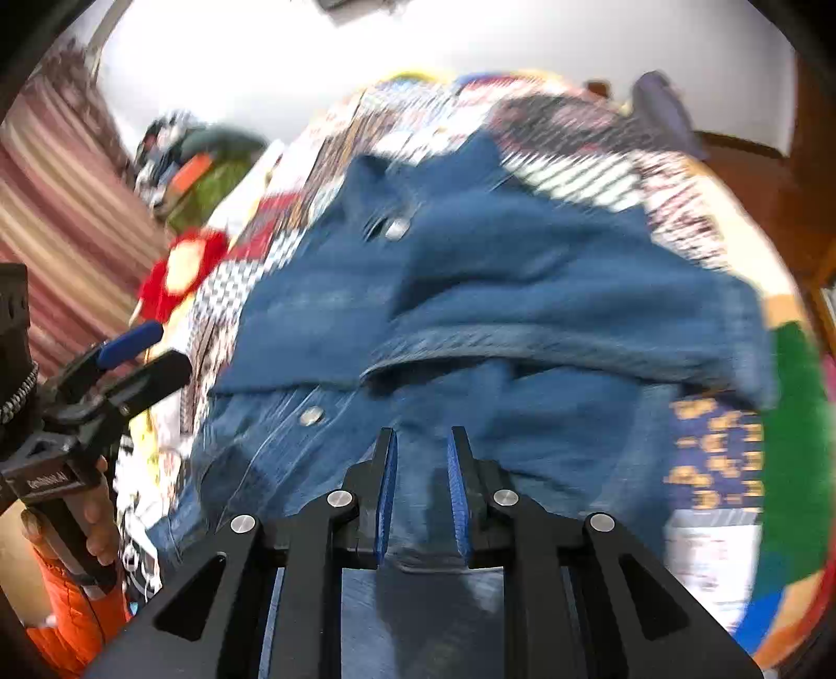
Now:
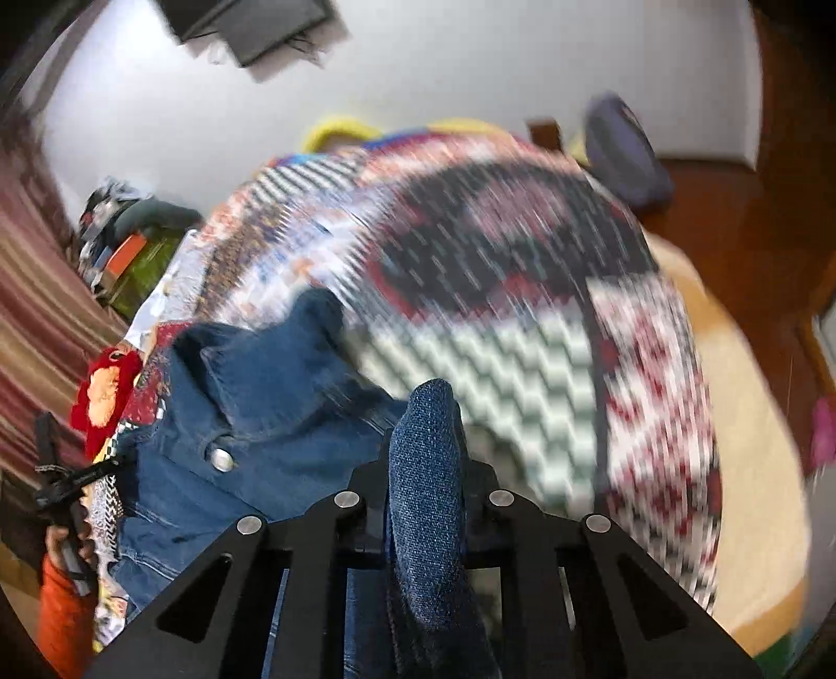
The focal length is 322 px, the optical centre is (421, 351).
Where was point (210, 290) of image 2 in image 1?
[325, 166]
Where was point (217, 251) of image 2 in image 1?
[333, 138]
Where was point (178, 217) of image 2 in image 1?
[247, 144]
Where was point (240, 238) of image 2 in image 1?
[354, 131]
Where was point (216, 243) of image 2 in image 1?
[325, 137]
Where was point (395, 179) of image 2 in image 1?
[492, 100]
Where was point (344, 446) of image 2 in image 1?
[497, 193]
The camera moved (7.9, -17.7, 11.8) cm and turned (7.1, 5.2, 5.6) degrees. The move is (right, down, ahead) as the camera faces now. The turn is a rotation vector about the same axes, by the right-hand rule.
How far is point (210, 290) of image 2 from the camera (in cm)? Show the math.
Same point in image 1: (325, 166)
Lens distortion: too large to triangulate
Estimated depth ~ 45.8 cm
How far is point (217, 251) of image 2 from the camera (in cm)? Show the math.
Same point in image 1: (333, 138)
Lens distortion: too large to triangulate
Estimated depth ~ 48.5 cm
